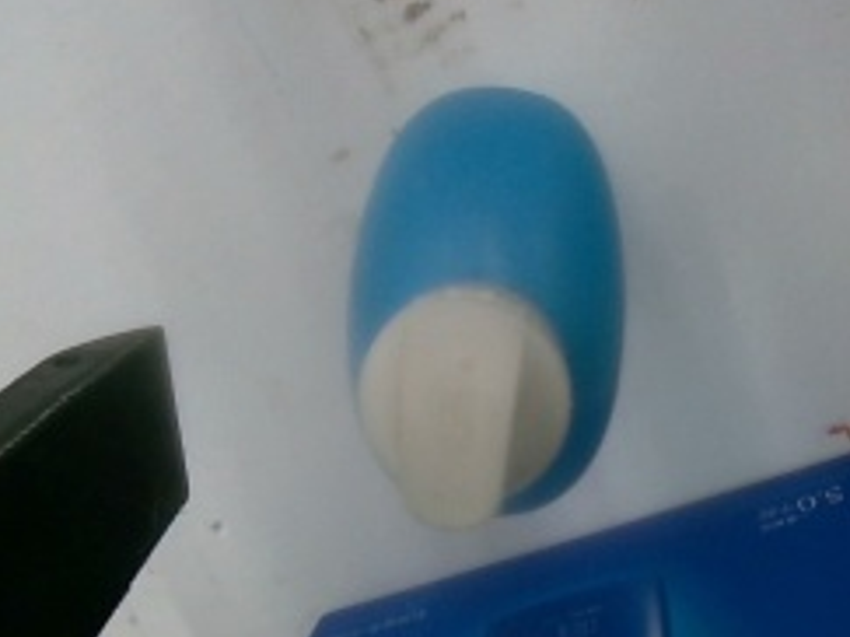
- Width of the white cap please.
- 0.031 meters
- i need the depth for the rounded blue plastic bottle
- 0.126 meters
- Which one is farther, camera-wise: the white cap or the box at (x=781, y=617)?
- the box
